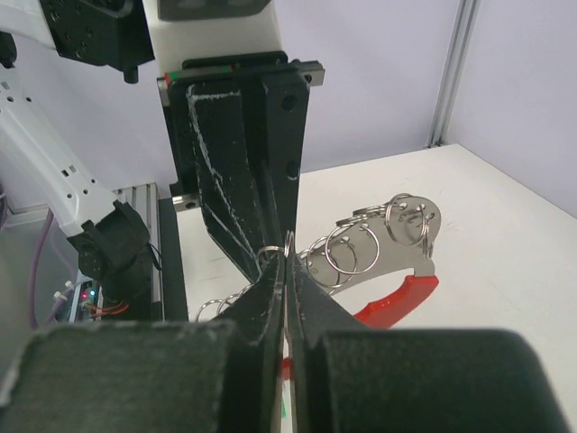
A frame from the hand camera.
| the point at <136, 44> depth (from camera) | 22.3 cm |
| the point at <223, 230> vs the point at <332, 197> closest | The point at <223, 230> |
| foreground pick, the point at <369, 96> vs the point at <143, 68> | The point at <143, 68> |
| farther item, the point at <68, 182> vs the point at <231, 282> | The point at <231, 282> |
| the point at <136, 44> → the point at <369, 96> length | 69.8 cm |
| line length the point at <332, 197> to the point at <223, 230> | 54.5 cm |
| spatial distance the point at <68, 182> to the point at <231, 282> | 26.1 cm |
